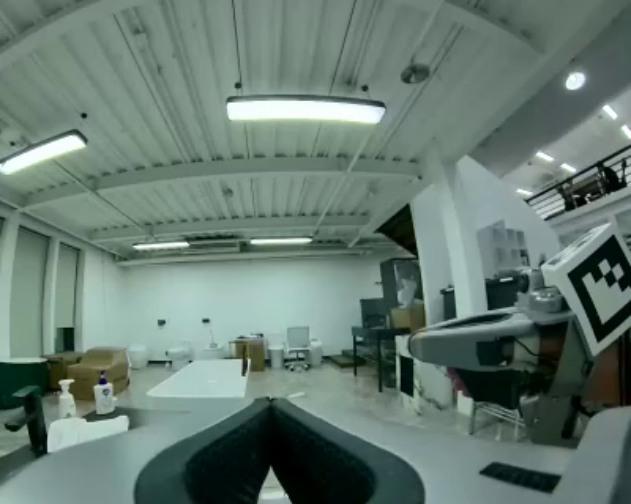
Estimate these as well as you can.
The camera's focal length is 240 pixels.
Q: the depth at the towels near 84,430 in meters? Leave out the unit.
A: 0.36
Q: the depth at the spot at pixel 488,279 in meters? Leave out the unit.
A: 2.41
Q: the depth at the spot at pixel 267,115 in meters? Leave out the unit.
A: 1.67
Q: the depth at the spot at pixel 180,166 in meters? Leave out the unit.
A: 2.42
